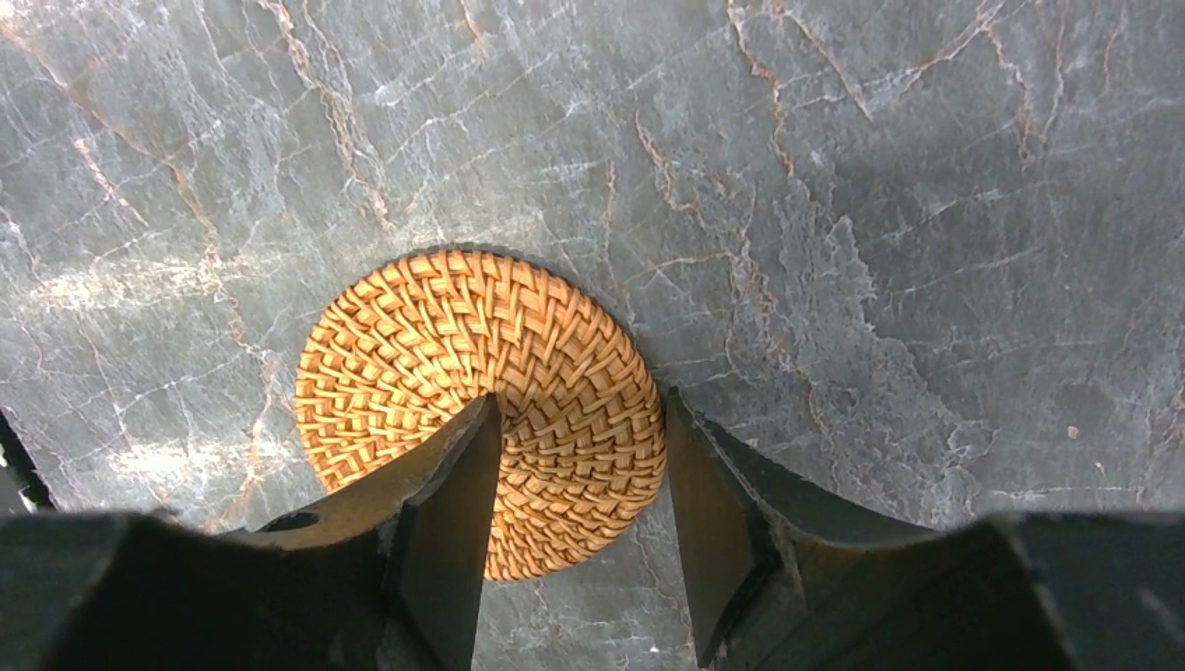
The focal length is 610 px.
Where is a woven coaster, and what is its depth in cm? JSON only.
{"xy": [459, 325], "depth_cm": 14.6}
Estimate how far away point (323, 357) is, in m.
0.16
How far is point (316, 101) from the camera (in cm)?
13.5
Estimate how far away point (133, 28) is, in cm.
13.5
